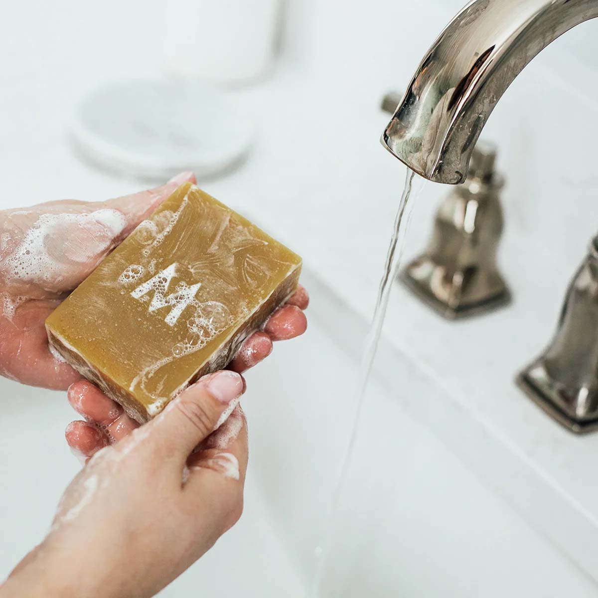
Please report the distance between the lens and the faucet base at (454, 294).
62.4 centimetres
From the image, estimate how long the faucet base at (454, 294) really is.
6.0 centimetres
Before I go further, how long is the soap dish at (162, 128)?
11.2 centimetres
